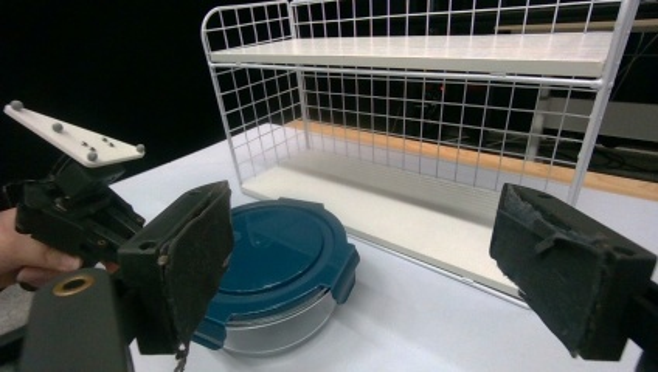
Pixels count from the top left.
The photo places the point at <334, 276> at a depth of 24.6cm.
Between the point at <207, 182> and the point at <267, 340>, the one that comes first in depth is the point at <267, 340>.
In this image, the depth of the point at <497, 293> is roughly 29.6cm.
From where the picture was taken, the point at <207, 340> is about 22.6cm away.
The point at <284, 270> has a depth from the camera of 25.2cm.
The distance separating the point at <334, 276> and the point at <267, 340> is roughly 6.4cm.
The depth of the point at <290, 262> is 25.8cm.
